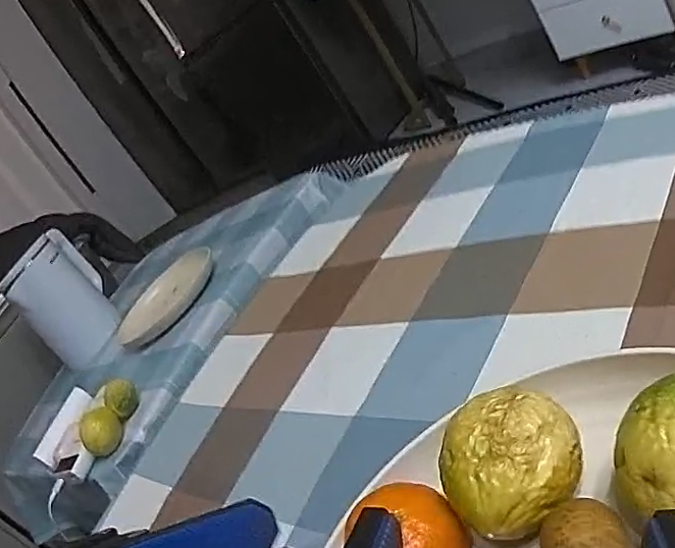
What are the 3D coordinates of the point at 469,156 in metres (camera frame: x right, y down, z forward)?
(0.101, -0.095, 0.487)

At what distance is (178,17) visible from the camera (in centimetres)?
230.3

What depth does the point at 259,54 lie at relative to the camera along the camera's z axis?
222.4cm

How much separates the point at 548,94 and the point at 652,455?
6.274 ft

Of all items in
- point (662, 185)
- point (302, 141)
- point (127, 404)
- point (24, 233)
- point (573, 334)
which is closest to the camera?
point (573, 334)

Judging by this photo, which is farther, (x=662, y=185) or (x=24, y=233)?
(x=24, y=233)

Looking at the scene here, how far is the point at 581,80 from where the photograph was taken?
1784mm

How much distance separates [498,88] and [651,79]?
648 millimetres

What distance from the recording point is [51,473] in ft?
2.589

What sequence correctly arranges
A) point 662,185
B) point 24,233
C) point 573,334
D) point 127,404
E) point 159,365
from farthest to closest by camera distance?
point 24,233
point 159,365
point 127,404
point 662,185
point 573,334

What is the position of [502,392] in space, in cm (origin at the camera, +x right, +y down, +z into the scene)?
(5.3, 3.8, 19.3)

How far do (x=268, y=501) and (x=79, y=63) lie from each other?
10.222ft

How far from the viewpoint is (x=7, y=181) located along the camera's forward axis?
327.7 cm

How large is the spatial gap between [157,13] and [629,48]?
1794 millimetres

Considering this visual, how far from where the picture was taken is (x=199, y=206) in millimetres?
3278

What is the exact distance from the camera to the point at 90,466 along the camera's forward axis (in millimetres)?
730

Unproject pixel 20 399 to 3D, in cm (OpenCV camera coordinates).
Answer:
(-70.0, 22.9, 121.2)

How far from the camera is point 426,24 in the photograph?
7.539ft

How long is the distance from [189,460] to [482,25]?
2.186 metres

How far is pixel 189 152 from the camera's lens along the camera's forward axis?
9.733 ft

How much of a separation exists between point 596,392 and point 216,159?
2820 mm

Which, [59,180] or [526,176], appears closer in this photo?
[526,176]

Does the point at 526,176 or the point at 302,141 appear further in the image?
the point at 302,141
